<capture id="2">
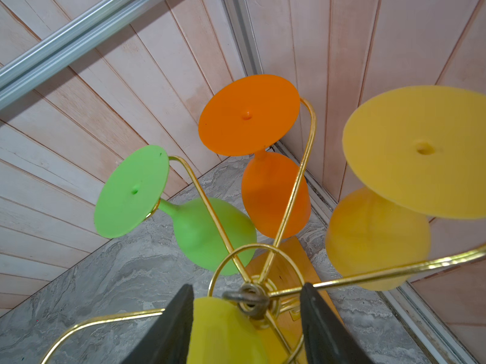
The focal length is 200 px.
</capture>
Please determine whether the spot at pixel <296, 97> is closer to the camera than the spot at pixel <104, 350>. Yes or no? Yes
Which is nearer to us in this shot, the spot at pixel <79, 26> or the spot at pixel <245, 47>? Weighing the spot at pixel <79, 26> against the spot at pixel <245, 47> for camera distance, the nearer is the spot at pixel <79, 26>.
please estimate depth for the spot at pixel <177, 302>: From the lens, the spot at pixel <177, 302> is about 7.6cm away.
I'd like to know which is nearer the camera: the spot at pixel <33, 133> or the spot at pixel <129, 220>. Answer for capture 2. Weighing the spot at pixel <33, 133> against the spot at pixel <129, 220> for camera distance, the nearer is the spot at pixel <129, 220>.
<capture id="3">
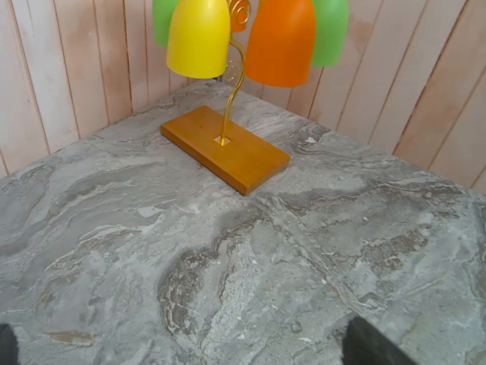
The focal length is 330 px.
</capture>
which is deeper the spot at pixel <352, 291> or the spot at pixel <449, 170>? Comparing the spot at pixel <449, 170> and the spot at pixel <352, 291>, the more distant object is the spot at pixel <449, 170>.
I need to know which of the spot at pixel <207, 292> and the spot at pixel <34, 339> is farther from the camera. From the camera's viewpoint, the farther of the spot at pixel <207, 292> and the spot at pixel <34, 339> is the spot at pixel <207, 292>.
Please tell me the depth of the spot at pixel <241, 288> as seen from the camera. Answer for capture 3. By my estimate, the spot at pixel <241, 288> is 42.1cm from the camera.
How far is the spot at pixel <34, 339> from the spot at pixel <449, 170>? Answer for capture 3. The estimated distance from the spot at pixel <449, 170> to the spot at pixel <34, 339> is 75.0cm.
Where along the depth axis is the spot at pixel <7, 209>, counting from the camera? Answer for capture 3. From where the picture was taken, the spot at pixel <7, 209> is about 42.7cm away.
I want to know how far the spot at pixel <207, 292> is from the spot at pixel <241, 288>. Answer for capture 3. The 3D distance between the spot at pixel <207, 292> and the spot at pixel <241, 288> comes to 4.1cm.
